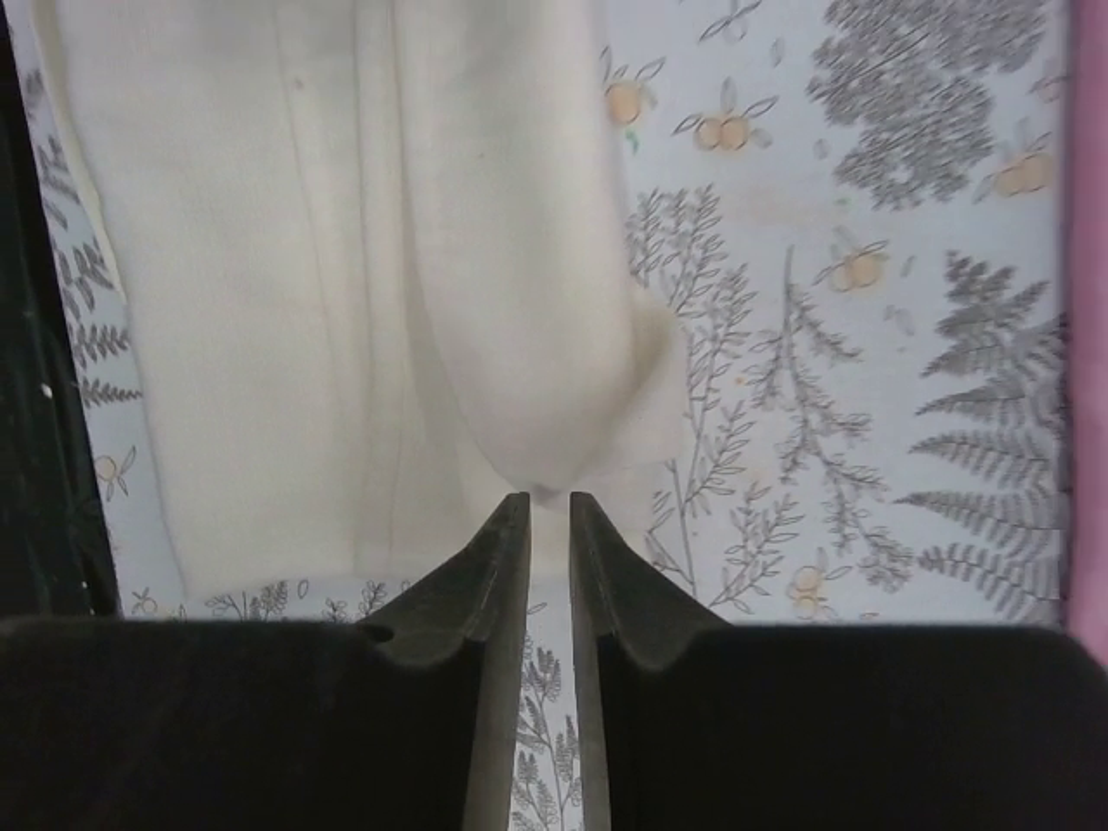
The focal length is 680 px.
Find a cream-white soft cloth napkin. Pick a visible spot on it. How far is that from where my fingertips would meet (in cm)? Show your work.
Where the fingertips would meet: pixel (548, 510), depth ≈ 14.9 cm
Cream-white soft cloth napkin: pixel (352, 199), depth ≈ 22.2 cm
Forward = object depth − fingertip depth = 22.2 − 14.9 = 7.3 cm
Right of the fingertips ≈ -6.5 cm
Down from the fingertips ≈ -9.2 cm
Distance = √(forward² + right² + down²) = √(7.3² + (-6.5)² + (-9.2)²) = 13.4 cm
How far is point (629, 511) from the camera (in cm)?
23.2
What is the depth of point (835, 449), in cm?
22.7
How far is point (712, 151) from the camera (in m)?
0.216
